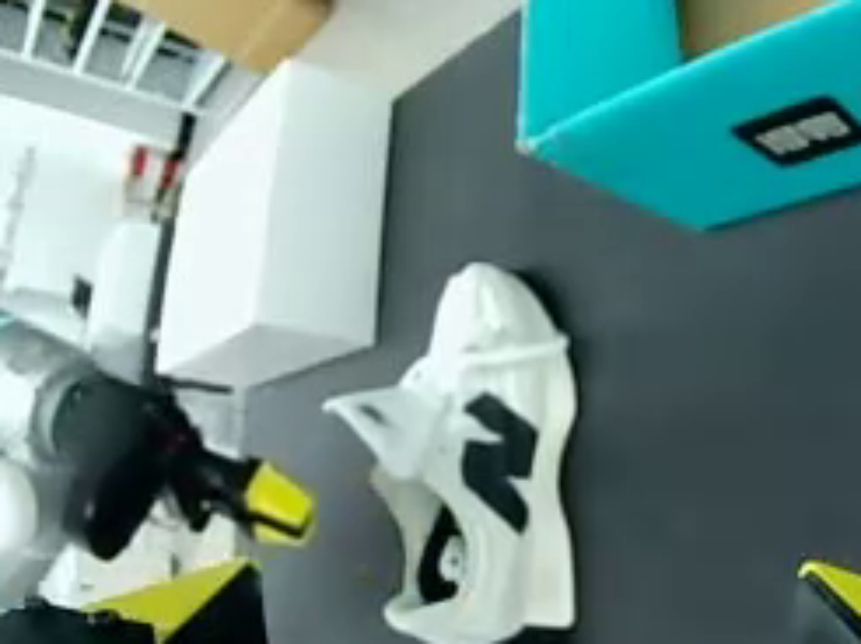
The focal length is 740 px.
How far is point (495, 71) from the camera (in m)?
0.703
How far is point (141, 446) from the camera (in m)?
0.420
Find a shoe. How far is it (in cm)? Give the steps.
Pixel: (470, 435)
Edge pixels: (435, 318), (499, 641)
Span in the image = √((499 - 435)² + (641 - 318)²) = 329 px
Physical span ≈ 24.0 cm
Distance = focal length × physical span / span in the image = 740 × 24.0 / 329 = 54.0 cm
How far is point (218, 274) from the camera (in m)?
0.787
